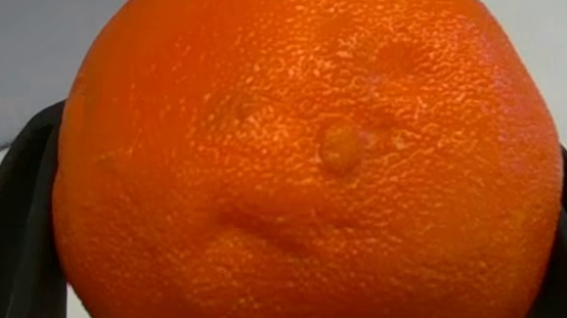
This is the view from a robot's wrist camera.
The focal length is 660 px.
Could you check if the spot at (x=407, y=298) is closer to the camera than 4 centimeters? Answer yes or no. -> no
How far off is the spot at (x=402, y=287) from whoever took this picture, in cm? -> 6.9 centimeters
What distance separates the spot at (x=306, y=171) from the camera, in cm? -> 6.8 centimeters
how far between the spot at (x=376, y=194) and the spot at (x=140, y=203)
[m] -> 0.025 meters
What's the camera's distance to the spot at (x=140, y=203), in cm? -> 7.1 centimeters
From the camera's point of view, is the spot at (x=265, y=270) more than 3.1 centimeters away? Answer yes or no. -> yes
